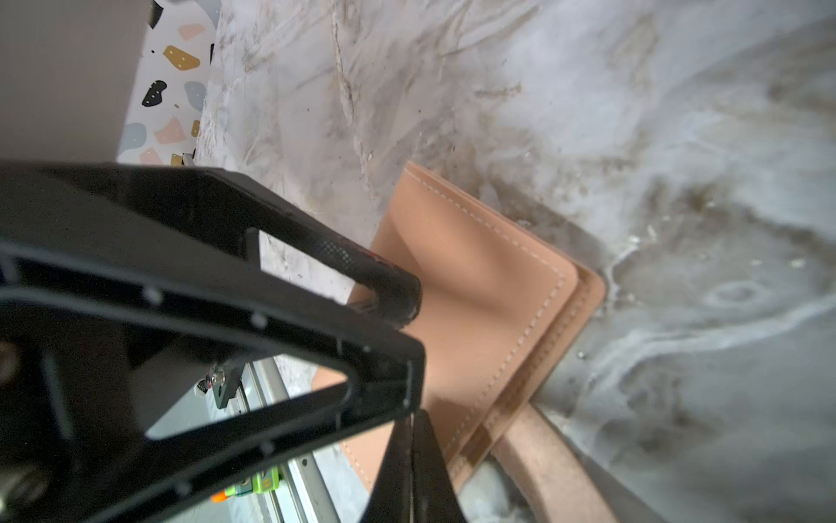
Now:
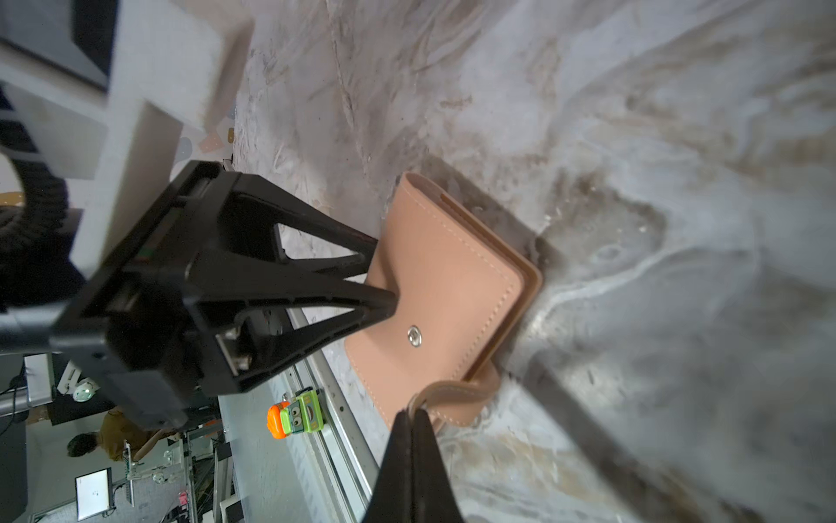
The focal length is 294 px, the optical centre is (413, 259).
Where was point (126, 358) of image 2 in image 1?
moved
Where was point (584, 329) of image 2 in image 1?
[693, 396]
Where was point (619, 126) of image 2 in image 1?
[757, 123]
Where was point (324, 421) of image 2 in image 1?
[280, 478]
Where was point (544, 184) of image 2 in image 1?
[631, 195]
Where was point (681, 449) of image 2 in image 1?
out of view
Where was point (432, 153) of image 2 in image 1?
[459, 152]
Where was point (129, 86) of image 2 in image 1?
out of view
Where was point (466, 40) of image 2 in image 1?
[516, 19]
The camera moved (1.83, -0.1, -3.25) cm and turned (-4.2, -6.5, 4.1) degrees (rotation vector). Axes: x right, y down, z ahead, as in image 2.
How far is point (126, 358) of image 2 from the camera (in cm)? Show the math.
Same point in image 1: it moved, so can't triangulate
Depth by eye: about 8.9 cm
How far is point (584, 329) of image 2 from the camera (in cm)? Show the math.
Same point in image 1: (693, 396)
Lens distortion: small
Corrected for the turn = (693, 396) rotated by (4.2, 6.5, -4.1) degrees = (764, 363)
Parallax in x = 764 - 584 = 180 px
Pixels from centre = 764 - 413 = 351 px
Depth = (focal length * move right - pixels from centre * move ahead) / parallax = (294 * 1.83 - 351 * (-3.25)) / 180 = (538.02 - (-1140.75)) / 180 = 1678.77 / 180 = 9.3 cm
